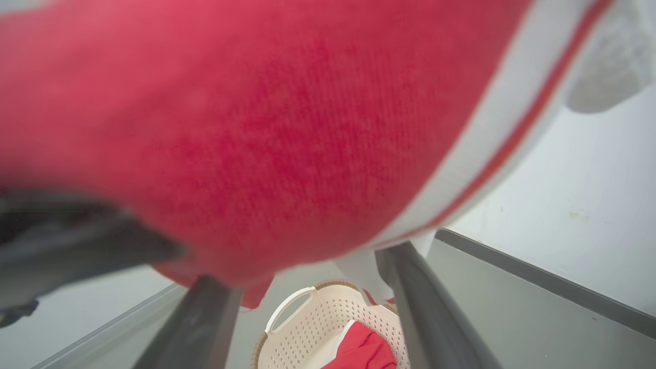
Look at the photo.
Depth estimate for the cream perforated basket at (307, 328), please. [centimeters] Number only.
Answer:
45.9
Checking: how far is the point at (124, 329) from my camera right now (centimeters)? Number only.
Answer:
59.5
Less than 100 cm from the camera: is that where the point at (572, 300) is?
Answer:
Yes
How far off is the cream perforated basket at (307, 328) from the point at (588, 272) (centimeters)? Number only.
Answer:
56.4
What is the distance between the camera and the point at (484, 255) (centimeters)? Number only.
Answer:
65.2
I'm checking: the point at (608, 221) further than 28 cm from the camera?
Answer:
Yes
